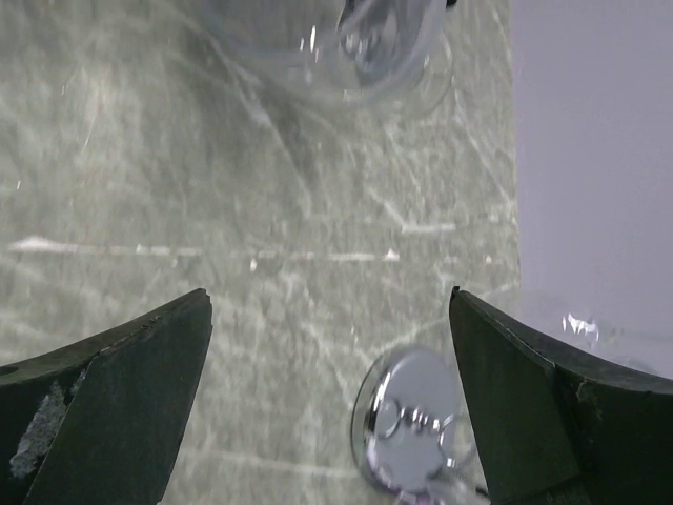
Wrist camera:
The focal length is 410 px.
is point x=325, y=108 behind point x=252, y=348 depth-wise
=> Yes
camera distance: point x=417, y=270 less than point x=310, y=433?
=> No
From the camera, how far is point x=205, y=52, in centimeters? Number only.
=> 31.0
